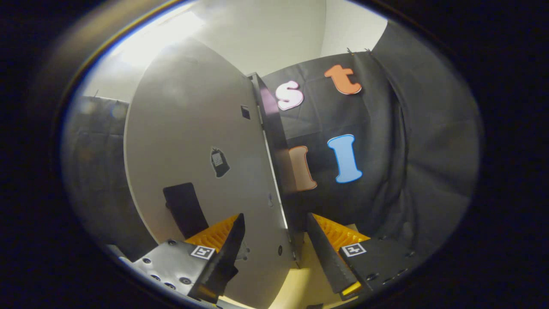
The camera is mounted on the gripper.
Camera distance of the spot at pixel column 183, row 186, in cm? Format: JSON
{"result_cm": 14.6}

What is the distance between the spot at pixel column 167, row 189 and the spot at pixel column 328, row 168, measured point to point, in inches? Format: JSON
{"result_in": 28.7}

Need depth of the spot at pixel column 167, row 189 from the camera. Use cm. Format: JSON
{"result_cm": 12.1}

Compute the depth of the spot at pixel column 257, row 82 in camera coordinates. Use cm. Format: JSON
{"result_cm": 45.5}

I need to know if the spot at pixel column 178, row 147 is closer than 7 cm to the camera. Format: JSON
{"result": false}

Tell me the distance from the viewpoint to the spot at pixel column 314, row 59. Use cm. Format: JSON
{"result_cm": 68.4}

